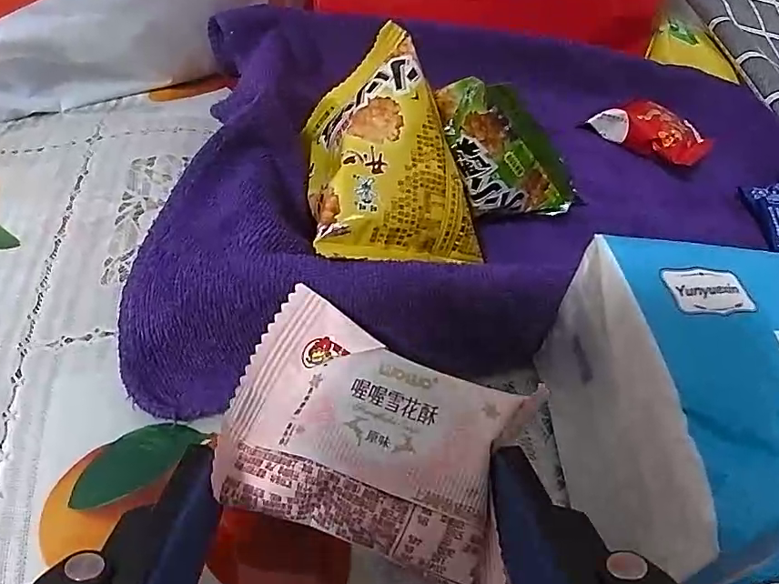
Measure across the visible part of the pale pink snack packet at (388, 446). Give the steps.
True size: about 4.0 cm
Opposite edges: (351, 542), (421, 365)
Apparent size = sqrt((421 - 351)^2 + (542 - 365)^2) = 190 px
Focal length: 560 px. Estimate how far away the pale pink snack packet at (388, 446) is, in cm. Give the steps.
Distance from the camera = focal length * true size / apparent size = 560 * 4.0 / 190 = 11.8 cm
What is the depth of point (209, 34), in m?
0.262
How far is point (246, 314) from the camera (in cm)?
14.4
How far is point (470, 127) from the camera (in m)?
0.177
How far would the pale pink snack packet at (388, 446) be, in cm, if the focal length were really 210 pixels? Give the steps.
Distance from the camera = focal length * true size / apparent size = 210 * 4.0 / 190 = 4.4 cm
